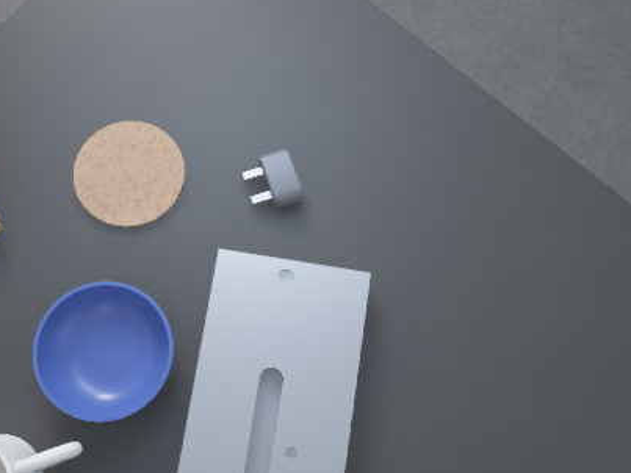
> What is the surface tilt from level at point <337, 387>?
0°
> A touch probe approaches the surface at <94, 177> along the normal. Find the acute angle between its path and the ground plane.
90°
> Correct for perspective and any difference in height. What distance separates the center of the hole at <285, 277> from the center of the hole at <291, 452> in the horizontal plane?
0.131 m
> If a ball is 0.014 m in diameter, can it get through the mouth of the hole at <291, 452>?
no
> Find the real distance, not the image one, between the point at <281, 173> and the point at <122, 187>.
0.134 m
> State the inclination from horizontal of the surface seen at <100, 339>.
0°
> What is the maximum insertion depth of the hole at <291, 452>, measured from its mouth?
0.004 m
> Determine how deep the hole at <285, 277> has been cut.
0.004 m
